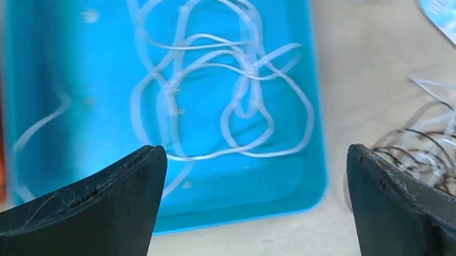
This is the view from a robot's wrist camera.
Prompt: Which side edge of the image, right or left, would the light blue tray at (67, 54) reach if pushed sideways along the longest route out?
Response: Right.

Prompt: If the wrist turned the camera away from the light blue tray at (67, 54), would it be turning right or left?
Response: Right.

